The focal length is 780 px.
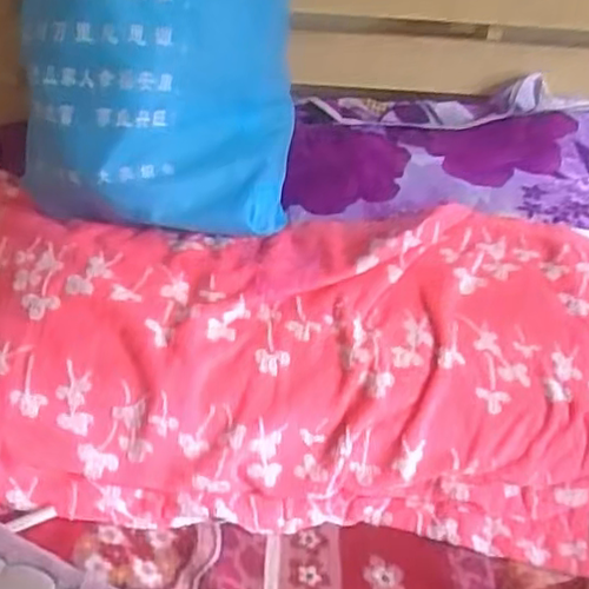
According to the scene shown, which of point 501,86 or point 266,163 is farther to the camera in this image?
point 501,86

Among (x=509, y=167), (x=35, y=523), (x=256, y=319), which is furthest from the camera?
(x=509, y=167)

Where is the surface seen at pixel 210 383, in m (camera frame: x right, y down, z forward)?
(-0.074, 0.078, 0.676)

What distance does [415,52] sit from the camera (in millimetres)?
955

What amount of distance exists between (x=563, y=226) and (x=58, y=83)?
0.527 meters

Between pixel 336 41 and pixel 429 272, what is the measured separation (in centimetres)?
34.0

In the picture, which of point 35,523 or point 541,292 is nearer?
point 35,523

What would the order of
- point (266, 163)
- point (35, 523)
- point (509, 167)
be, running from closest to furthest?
point (35, 523) → point (266, 163) → point (509, 167)

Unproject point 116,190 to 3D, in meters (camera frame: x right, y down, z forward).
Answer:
(-0.169, -0.099, 0.724)

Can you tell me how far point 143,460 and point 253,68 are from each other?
42.2 cm

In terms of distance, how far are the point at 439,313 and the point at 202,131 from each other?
0.959 ft

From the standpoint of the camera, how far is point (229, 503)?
67.5 centimetres

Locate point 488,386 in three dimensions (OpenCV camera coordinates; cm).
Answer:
(17.2, 8.3, 71.6)

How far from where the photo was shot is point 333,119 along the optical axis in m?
0.956

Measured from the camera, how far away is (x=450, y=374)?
71.2 centimetres

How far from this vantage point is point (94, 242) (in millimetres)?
737

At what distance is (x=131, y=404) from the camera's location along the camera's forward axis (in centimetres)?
66.3

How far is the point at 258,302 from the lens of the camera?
709 mm

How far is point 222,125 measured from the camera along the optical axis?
31.14 inches

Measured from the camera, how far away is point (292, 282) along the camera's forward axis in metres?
0.726

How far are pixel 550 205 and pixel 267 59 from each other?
340 millimetres

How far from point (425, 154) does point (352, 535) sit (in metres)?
0.441

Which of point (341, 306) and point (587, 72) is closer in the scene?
point (341, 306)
